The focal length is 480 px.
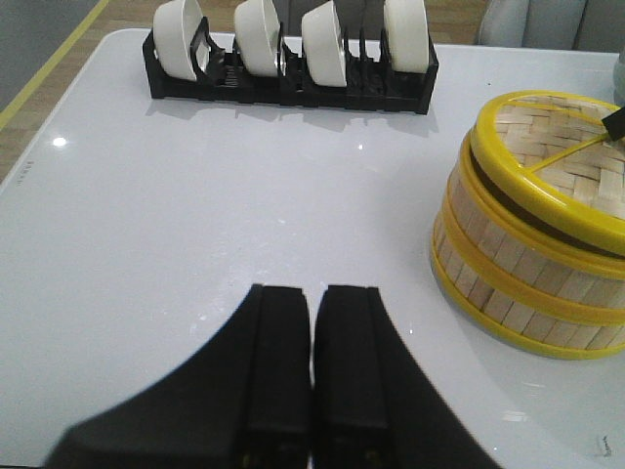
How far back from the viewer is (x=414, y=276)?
488 mm

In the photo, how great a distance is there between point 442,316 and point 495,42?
0.658 metres

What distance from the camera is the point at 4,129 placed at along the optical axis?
1937 millimetres

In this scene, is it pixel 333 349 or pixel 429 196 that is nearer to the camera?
pixel 333 349

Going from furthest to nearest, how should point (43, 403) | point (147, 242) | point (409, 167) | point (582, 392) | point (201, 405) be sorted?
1. point (409, 167)
2. point (147, 242)
3. point (582, 392)
4. point (43, 403)
5. point (201, 405)

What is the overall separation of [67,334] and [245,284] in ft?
0.524

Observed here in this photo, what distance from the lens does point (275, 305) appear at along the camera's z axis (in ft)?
0.354

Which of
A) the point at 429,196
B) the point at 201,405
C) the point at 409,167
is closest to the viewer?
the point at 201,405

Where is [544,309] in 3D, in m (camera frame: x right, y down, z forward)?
(0.188, 0.078, 0.392)

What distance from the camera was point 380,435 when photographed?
0.239 ft

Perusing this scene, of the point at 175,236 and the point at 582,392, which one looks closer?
the point at 582,392

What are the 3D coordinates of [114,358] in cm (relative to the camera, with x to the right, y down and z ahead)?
(-16.9, 12.3, 40.9)

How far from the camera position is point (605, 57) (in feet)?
2.808

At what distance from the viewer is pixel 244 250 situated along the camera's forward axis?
1.642 feet

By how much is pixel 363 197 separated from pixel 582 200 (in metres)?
0.255

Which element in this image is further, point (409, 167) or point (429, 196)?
point (409, 167)

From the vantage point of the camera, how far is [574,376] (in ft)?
1.374

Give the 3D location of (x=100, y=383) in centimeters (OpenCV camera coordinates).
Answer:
(-17.4, 13.9, 39.4)

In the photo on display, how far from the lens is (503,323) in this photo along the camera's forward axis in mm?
430

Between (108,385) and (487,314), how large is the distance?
33.1 centimetres

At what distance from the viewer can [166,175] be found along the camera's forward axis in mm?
578

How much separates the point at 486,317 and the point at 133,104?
1.769 ft

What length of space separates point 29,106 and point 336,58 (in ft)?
6.218
